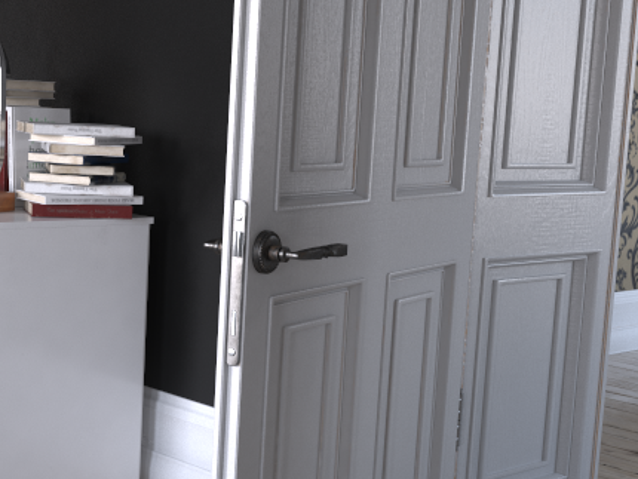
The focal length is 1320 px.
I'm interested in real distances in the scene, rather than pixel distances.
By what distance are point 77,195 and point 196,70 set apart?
20.3 inches

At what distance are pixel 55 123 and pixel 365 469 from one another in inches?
62.9

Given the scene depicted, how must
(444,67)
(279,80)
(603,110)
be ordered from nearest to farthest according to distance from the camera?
(279,80)
(444,67)
(603,110)

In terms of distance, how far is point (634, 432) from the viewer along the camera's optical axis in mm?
5346

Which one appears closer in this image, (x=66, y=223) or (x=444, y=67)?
(x=444, y=67)

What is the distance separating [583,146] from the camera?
12.1 ft

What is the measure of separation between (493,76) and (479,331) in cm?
64

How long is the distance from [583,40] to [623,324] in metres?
3.78

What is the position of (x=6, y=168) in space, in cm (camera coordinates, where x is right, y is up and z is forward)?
(-97, 22, 406)

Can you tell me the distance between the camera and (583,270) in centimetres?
373

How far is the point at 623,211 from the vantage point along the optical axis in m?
7.04

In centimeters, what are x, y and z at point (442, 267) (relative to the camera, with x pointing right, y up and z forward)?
(30, -7, 316)

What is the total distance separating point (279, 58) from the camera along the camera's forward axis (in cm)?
236

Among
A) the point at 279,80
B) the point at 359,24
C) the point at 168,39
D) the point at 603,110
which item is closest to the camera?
the point at 279,80

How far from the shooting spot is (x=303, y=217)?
2.50 metres

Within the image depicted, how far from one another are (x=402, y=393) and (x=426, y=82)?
2.34ft

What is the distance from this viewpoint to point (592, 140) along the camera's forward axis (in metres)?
3.69

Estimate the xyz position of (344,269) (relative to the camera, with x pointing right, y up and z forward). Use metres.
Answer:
(0.05, -0.06, 2.67)

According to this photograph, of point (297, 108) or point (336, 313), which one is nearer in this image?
point (297, 108)

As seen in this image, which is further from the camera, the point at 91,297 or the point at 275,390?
the point at 91,297

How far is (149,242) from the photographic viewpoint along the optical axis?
4.01 metres

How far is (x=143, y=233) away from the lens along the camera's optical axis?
156 inches

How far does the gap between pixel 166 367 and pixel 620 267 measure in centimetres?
365
